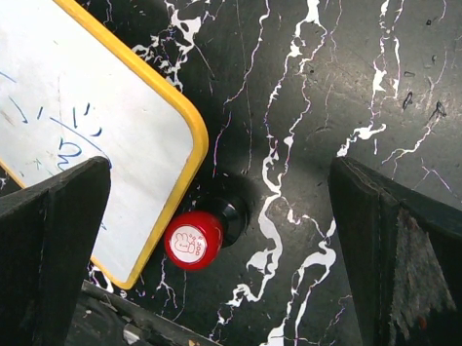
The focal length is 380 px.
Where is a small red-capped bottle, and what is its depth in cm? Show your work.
Pixel: (195, 236)
Edge pixels: (190, 211), (222, 247)
Span in the image = √((222 − 190)² + (247 − 211)²) = 48 px
Real span ≈ 3.0 cm
Distance = focal length × real span ÷ span in the image = 380 × 3.0 ÷ 48 = 23.8 cm
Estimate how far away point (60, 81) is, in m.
0.215
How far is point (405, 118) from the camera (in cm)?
27.4
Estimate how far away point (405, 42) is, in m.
0.274
